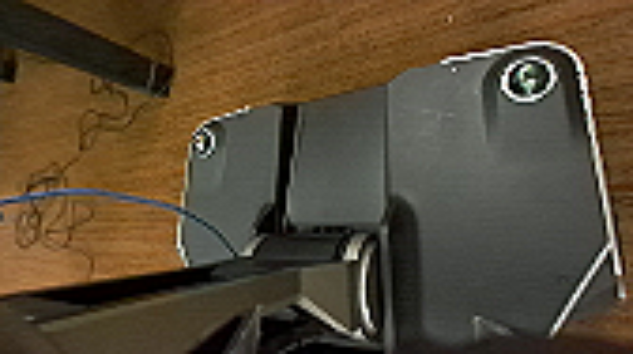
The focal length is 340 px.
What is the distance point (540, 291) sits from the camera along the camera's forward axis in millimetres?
366

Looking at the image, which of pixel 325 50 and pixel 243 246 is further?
pixel 325 50

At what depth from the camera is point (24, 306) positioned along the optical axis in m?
0.192

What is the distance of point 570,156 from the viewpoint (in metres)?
0.380

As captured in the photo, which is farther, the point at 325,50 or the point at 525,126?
the point at 325,50

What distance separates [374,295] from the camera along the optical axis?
15.19 inches

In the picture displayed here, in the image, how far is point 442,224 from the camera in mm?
426

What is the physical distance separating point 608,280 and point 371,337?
25.1 centimetres

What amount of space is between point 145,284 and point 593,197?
1.480 ft

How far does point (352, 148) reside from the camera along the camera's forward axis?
0.558 metres

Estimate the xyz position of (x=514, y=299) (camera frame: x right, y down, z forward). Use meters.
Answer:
(0.220, 0.137, 0.377)

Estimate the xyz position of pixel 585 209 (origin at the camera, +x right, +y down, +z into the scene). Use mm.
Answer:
(289, 35, 364)

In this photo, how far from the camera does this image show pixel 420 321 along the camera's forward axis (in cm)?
40.7

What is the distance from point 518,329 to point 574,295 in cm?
6.7

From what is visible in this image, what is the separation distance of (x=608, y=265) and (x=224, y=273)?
0.387 metres

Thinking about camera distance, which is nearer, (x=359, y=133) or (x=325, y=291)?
(x=325, y=291)

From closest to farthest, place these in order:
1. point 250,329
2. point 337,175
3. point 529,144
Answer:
point 250,329
point 529,144
point 337,175

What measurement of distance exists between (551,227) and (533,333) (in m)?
0.115

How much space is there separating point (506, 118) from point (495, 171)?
6.8 cm

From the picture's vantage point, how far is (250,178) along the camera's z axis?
602 millimetres

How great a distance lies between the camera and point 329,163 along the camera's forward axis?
571 millimetres

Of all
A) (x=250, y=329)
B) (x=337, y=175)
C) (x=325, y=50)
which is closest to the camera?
(x=250, y=329)

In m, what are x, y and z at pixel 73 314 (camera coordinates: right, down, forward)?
(-0.120, 0.069, 0.168)
